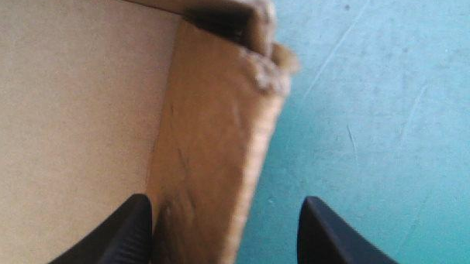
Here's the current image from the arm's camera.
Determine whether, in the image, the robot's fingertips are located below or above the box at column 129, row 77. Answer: The robot's fingertips appear below the box at column 129, row 77 in the image.
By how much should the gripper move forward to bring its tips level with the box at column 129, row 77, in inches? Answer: The box at column 129, row 77: 2.1 in.
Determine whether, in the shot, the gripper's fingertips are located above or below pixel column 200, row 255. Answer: In the shot, the gripper's fingertips are above pixel column 200, row 255.
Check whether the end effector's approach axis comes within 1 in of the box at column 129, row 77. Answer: No.
